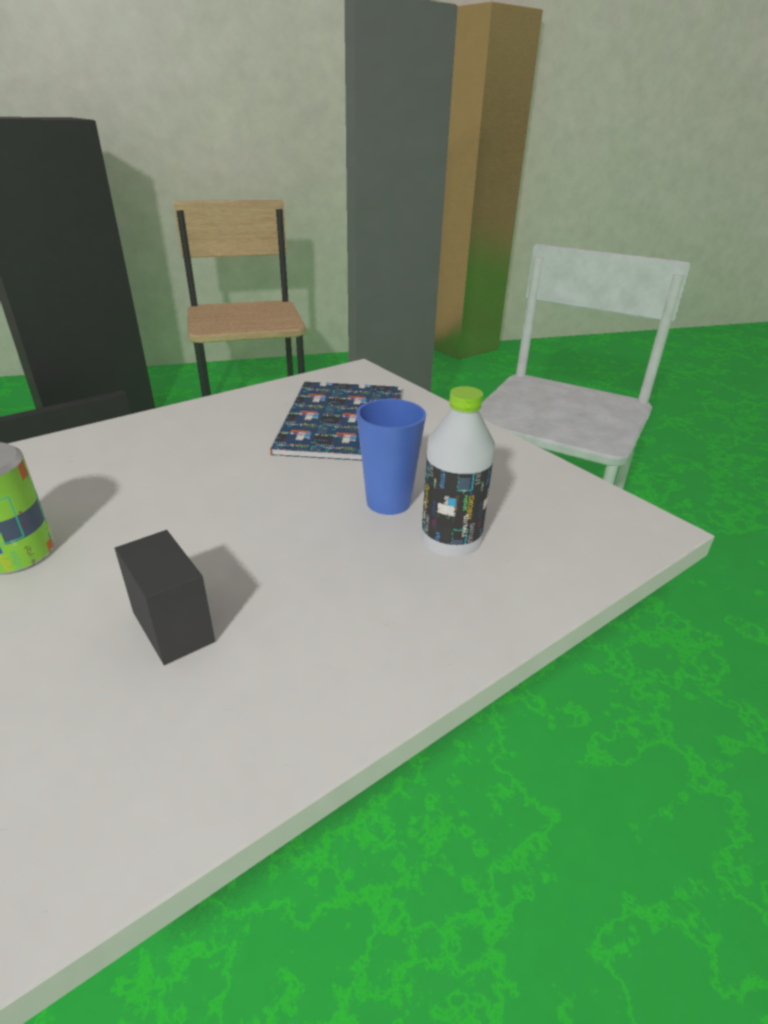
**Question:** The book at column 327, row 420 — depth? (Unit: inches)
**Answer:** 33.9 in

**Question:** Which one is more in the foreground, point column 402, row 505 or the bottle at column 457, row 477?
**Answer:** the bottle at column 457, row 477

**Question:** I want the one farther from the camera, the cup at column 390, row 452 or the box at column 166, row 595.
**Answer:** the cup

**Question:** Estimate the real-world distance between the box at column 166, row 595 and the book at column 327, row 420. (Unit: inches)
**Answer:** 17.8 in

**Question:** Guess how far point column 23, row 484 is from the lens. (Unit: inches)
**Answer:** 22.1 in

**Question:** What depth would a depth sensor at the camera report for point column 752, row 385? (Unit: inches)
**Answer:** 123.5 in

